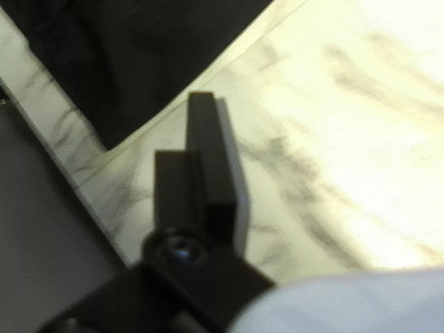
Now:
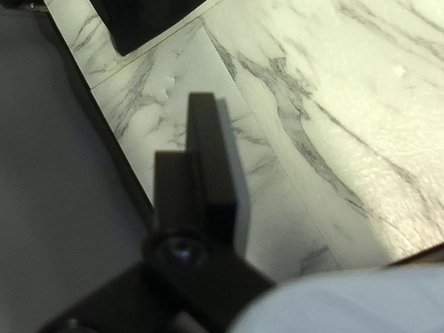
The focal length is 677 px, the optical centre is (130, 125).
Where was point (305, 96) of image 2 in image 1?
[309, 177]
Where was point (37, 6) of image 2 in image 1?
[8, 102]
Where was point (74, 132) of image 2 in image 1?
[66, 238]
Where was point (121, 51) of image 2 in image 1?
[104, 146]
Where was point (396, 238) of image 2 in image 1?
hidden
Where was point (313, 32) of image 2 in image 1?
[313, 107]
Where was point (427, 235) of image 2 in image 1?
out of view
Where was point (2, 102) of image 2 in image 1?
out of view
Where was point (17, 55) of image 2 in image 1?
out of view
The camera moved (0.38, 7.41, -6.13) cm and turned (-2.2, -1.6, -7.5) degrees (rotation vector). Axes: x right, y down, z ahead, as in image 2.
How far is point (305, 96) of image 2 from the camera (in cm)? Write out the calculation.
Match in image 1: (309, 177)
Lens distortion: small
Corrected for the turn = (309, 177) rotated by (2.2, 1.6, 7.5) degrees = (322, 176)
Parallax in y = 176 - 96 = 80 px
Pixels from centre = 176 - 125 = 51 px
Depth = (focal length × move down - pixels from centre × move ahead) / parallax = (677 × 7.41 - 51 × (-6.13)) / 80 = (5016.57 - (-312.63)) / 80 = 5329.2 / 80 = 66.6 cm
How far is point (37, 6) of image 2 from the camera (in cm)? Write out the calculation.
Match in image 1: (8, 102)
Lens distortion: small
Corrected for the turn = (8, 102) rotated by (2.2, 1.6, 7.5) degrees = (33, 62)
Parallax in y = 62 - 6 = 56 px
Pixels from centre = 62 - 125 = -63 px
Depth = (focal length × move down - pixels from centre × move ahead) / parallax = (677 × 7.41 - (-63) × (-6.13)) / 56 = (5016.57 - 386.19) / 56 = 4630.38 / 56 = 82.7 cm
